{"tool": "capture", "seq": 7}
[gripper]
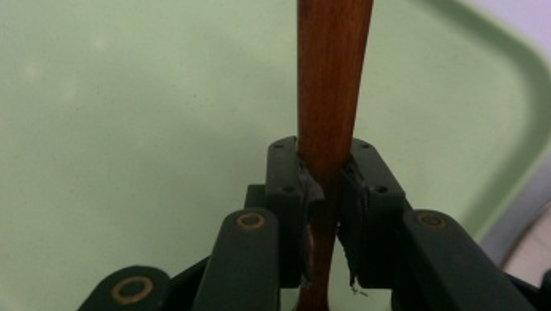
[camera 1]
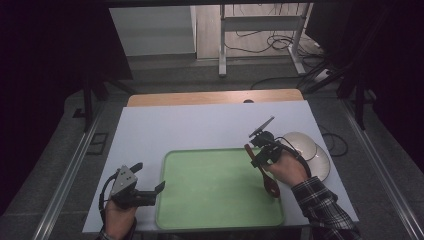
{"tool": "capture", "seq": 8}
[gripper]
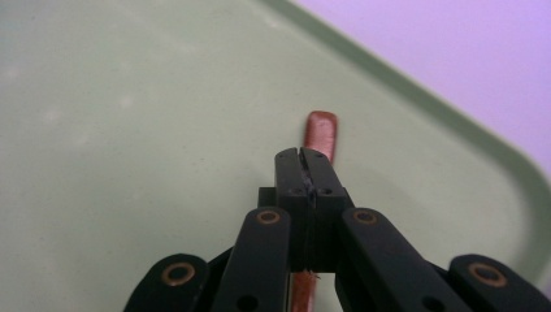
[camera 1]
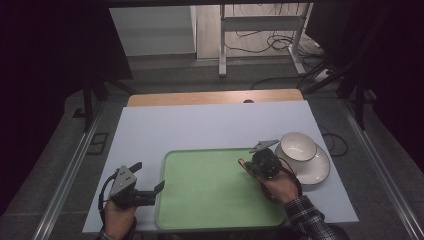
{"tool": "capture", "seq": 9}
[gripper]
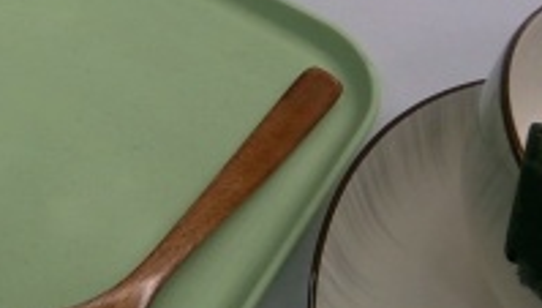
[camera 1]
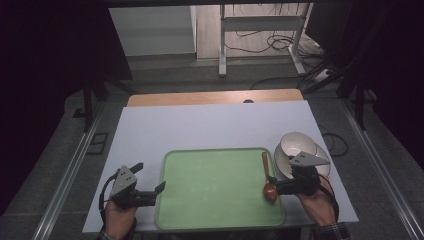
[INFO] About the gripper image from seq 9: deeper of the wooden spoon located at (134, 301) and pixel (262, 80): pixel (262, 80)
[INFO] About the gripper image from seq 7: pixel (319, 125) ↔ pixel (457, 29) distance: 11 cm
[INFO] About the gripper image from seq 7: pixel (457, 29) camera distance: 15 cm
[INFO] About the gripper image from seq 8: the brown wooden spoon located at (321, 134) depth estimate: 14 cm
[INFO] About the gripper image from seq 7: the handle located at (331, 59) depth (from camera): 8 cm
